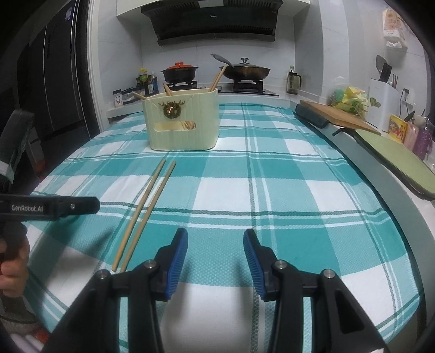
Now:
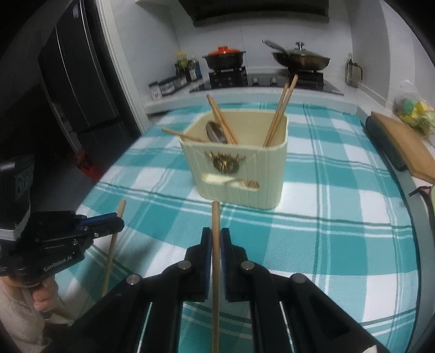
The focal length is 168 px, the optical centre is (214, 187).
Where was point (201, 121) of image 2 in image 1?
[157, 97]
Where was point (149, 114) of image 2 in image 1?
[110, 118]
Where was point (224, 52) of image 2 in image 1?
[180, 67]
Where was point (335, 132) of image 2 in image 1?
[267, 116]
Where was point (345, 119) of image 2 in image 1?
[279, 111]
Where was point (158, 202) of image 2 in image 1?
[117, 158]
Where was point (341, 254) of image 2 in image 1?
[272, 167]
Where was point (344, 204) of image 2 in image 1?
[270, 145]
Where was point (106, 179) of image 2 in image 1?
[73, 156]
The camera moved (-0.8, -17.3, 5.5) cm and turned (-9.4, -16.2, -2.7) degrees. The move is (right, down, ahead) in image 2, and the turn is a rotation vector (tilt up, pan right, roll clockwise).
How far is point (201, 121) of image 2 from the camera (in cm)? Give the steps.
Match in image 1: (157, 97)
Lens distortion: too large to triangulate
Depth by eye ≈ 29.3 cm
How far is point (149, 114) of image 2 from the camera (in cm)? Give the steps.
Match in image 1: (110, 118)
Lens distortion: too large to triangulate
Depth by eye ≈ 80.2 cm
